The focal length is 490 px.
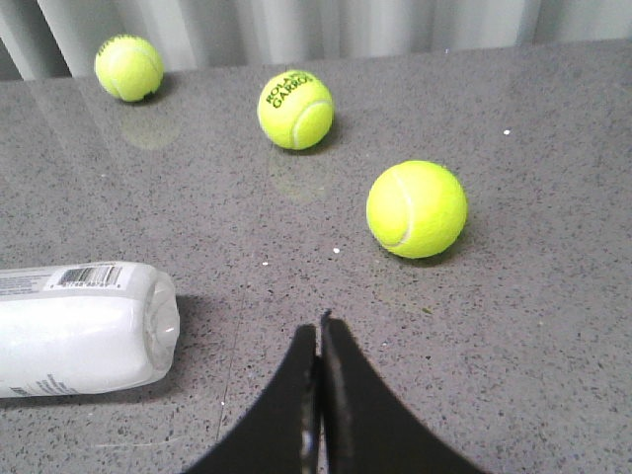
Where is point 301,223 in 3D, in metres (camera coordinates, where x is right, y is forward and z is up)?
(-0.009, 0.383, 0.002)

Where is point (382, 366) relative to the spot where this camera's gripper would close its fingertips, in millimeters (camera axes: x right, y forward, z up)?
(39, 174, -52)

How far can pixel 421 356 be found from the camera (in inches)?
11.50

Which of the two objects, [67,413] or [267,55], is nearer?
[67,413]

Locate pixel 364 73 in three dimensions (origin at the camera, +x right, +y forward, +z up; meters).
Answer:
(0.058, 0.547, 0.170)

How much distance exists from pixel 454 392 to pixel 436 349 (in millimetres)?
28

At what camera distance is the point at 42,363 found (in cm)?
24.1

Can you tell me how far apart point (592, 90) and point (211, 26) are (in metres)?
0.418

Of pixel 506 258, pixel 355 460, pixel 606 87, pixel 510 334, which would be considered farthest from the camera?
pixel 606 87

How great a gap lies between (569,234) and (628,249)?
0.122 feet

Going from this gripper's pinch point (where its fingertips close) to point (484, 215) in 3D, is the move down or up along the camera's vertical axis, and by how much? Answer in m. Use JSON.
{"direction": "up", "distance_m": 0.039}

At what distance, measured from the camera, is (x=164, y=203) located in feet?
1.366

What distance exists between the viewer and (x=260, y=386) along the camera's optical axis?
0.288 m

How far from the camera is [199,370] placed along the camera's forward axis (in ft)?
0.981

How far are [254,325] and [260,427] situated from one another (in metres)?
0.251

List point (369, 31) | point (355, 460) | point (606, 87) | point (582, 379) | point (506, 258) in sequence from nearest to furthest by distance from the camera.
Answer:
point (355, 460) → point (582, 379) → point (506, 258) → point (606, 87) → point (369, 31)

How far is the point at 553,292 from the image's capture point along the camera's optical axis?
1.037ft

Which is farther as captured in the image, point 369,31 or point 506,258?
point 369,31

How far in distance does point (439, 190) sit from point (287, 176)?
15.8 cm

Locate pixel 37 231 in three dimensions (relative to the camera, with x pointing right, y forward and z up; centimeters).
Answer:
(-22.8, 40.5, -0.5)

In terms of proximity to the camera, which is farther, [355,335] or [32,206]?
[32,206]

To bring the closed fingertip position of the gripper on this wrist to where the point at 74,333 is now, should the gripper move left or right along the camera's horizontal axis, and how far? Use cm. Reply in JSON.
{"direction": "left", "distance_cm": 12.1}

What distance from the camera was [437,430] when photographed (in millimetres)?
262

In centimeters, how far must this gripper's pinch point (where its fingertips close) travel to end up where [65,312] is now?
18.4

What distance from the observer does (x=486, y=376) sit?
0.918ft

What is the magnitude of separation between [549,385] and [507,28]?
0.439m

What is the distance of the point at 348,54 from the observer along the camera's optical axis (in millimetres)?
600
